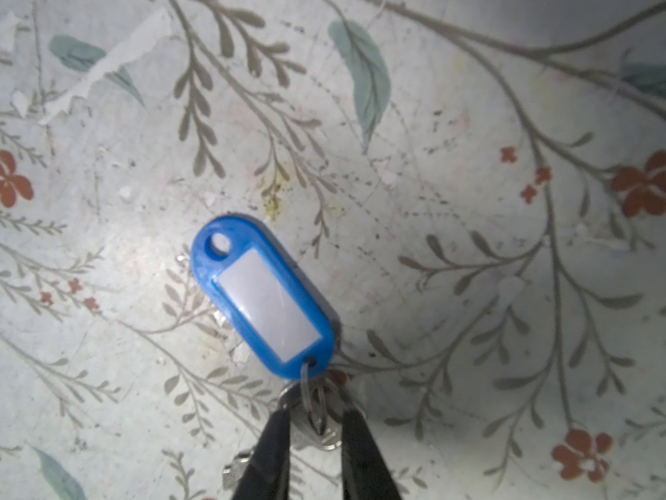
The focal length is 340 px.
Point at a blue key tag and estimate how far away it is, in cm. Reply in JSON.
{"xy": [245, 276], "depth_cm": 9.2}
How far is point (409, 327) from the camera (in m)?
0.09
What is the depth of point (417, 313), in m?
0.09
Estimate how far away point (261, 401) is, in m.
0.10
